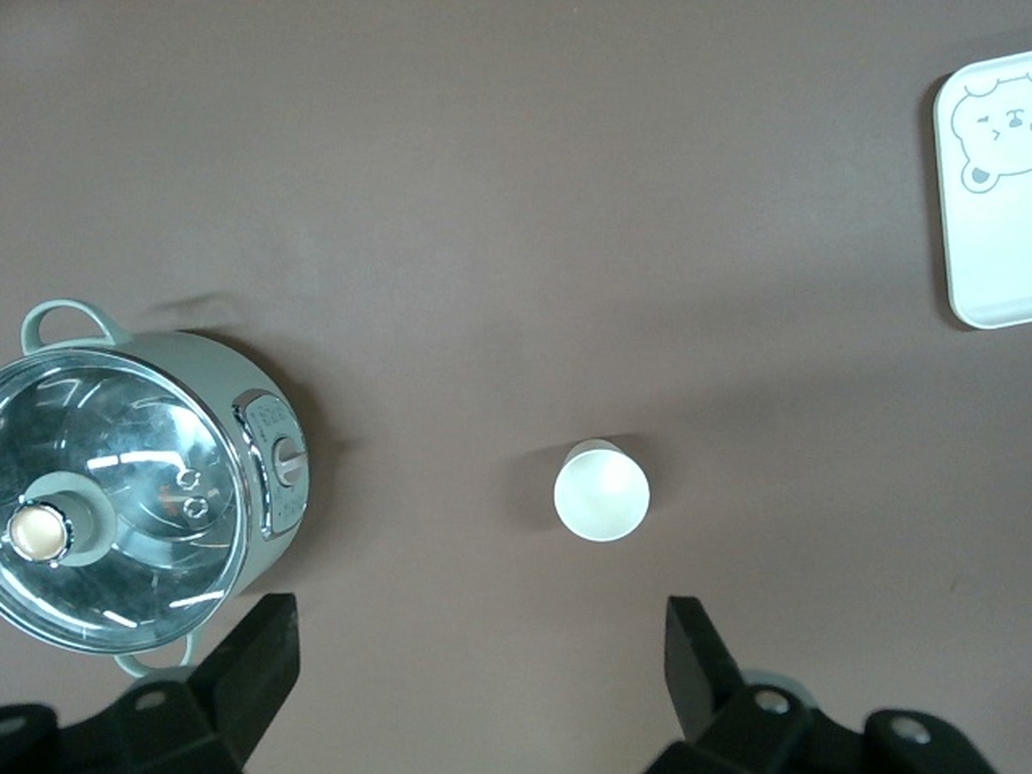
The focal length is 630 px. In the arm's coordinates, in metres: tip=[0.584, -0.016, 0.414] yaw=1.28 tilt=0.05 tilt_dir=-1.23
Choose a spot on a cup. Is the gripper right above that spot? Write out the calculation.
Cup: pixel (600, 484)
Spot straight below the gripper: (530, 406)
Offset right in the image: about 0.058 m
Offset up in the image: about -0.053 m
Image right, in the arm's axes = (cos(yaw), sin(yaw)) = (cos(1.28), sin(1.28)) = (0.287, 0.958)
Image up, in the arm's axes = (-sin(yaw), cos(yaw)) = (-0.958, 0.287)
Move = offset right * image right + offset up * image up = 0.058 * (0.287, 0.958) + (-0.053) * (-0.958, 0.287) = (0.067, 0.040) m
Target = tip + move = (0.584, -0.016) + (0.067, 0.040) = (0.651, 0.024) m
Length of the move = sqrt(0.067^2 + 0.040^2) = 0.078 m
Lined up (within 0.02 m)? 0.078 >= 0.02, so no
